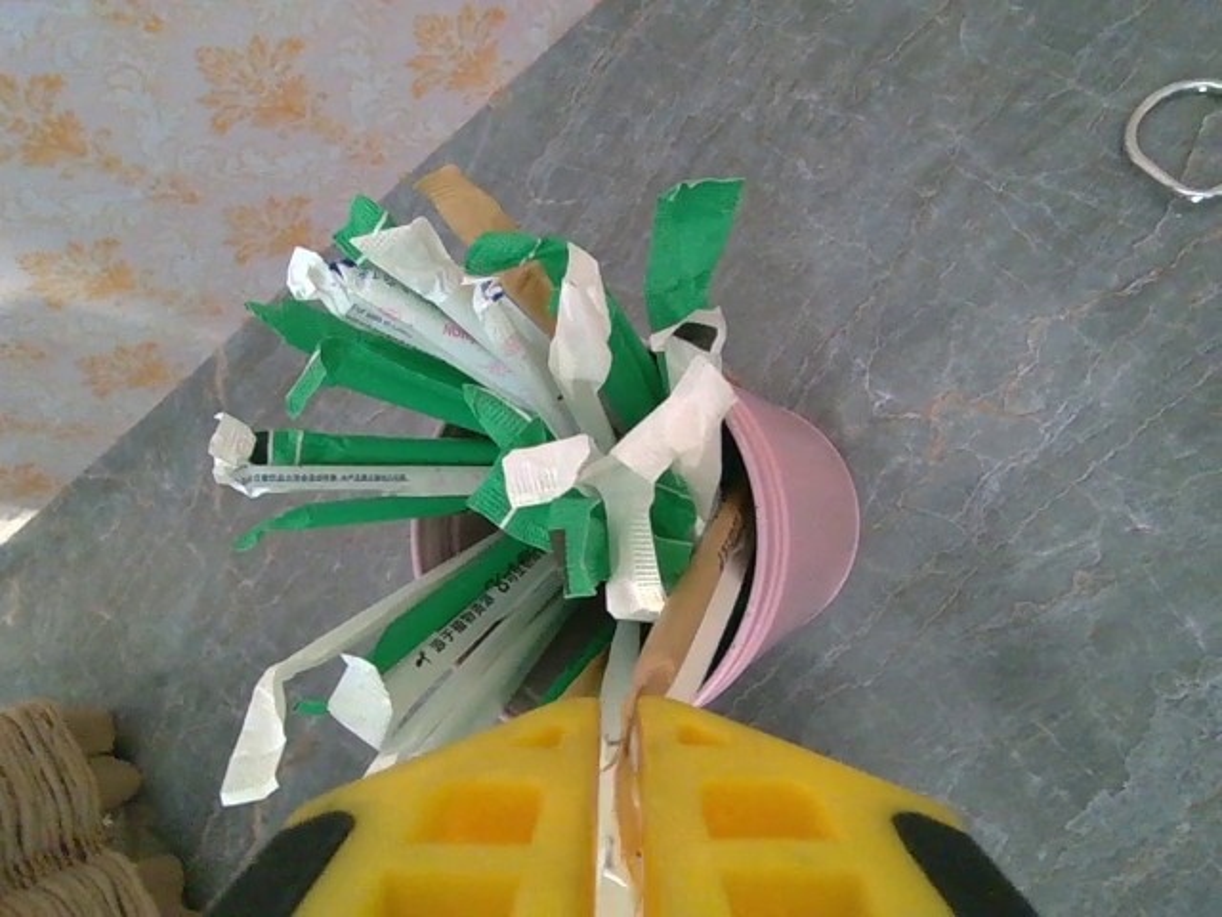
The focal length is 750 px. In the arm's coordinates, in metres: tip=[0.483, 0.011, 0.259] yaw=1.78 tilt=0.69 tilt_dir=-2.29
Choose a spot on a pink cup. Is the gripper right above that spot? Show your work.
Pink cup: at (791, 505)
Spot straight below the gripper: (876, 578)
Offset right in the image ≈ -0.003 m
Offset up in the image ≈ 0.029 m
Image right, in the arm's axes = (cos(yaw), sin(yaw)) = (cos(1.78), sin(1.78)) = (-0.208, 0.978)
Image up, in the arm's axes = (-sin(yaw), cos(yaw)) = (-0.978, -0.208)
Move = offset right × image right + offset up × image up = -0.003 × (-0.208, 0.978) + 0.029 × (-0.978, -0.208) = (-0.028, -0.009) m
Goal = tip + move = (0.483, 0.011) + (-0.028, -0.009) = (0.455, 0.002) m
Length of the move = √((-0.028)² + (-0.009)²) = 0.029 m
Lined up (within 0.02 m)? 0.029 ≥ 0.02, so no
